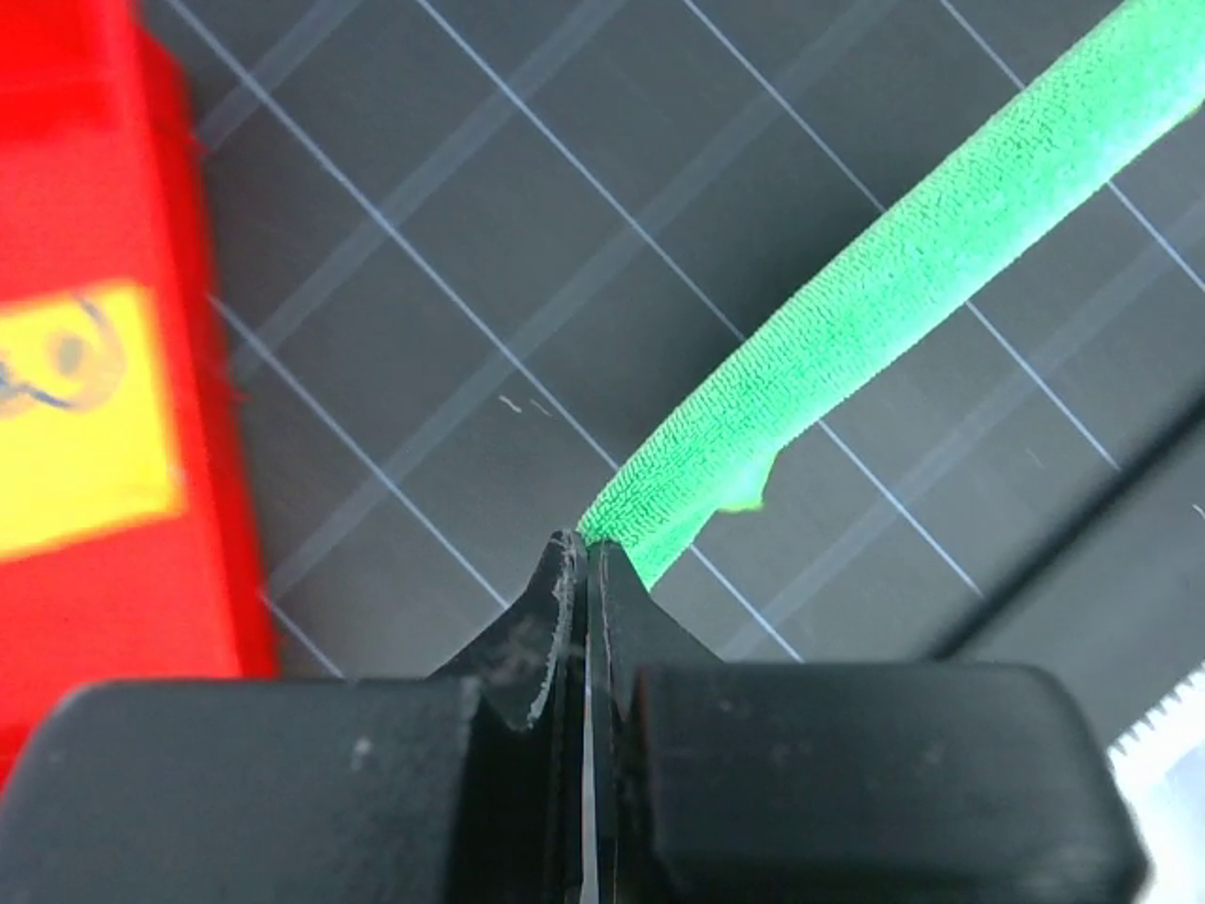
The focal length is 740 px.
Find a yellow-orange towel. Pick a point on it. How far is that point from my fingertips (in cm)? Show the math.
Where the fingertips would meet: at (587, 546), depth ≈ 14.9 cm
Yellow-orange towel: at (87, 415), depth ≈ 41.9 cm
Ahead = object depth - fingertip depth = 41.9 - 14.9 = 27.0 cm
Right of the fingertips ≈ -29.3 cm
Down from the fingertips ≈ -4.2 cm
Total distance = √(ahead² + right² + down²) = √(27.0² + (-29.3)² + (-4.2)²) = 40.1 cm
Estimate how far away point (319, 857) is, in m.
0.03
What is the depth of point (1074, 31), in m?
0.42
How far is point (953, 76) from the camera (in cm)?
41.8
